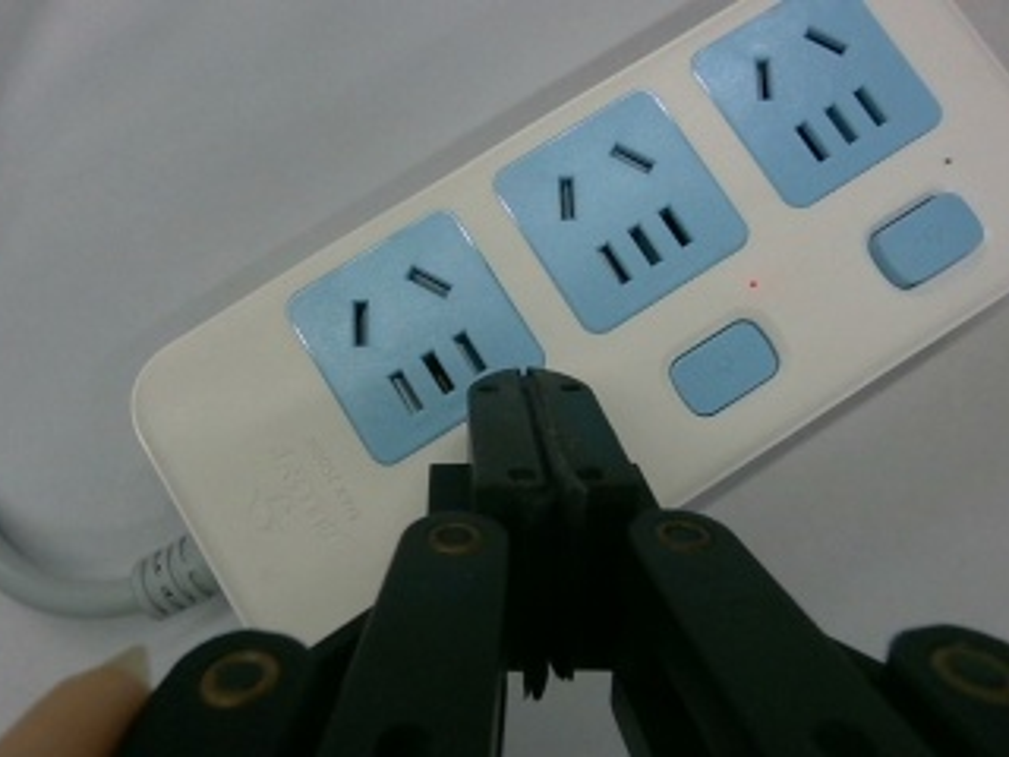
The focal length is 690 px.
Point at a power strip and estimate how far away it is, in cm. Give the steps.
Position in the image: (745, 225)
Opposite edges: (206, 553), (1005, 76)
Span in the image = sqrt((1005 - 206)^2 + (553 - 76)^2) = 931 px
Actual span ≈ 16.5 cm
Depth = focal length * actual span / span in the image = 690 * 16.5 / 931 = 12.2 cm
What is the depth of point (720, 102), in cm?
12.3
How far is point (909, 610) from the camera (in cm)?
13.9
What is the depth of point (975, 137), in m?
0.121
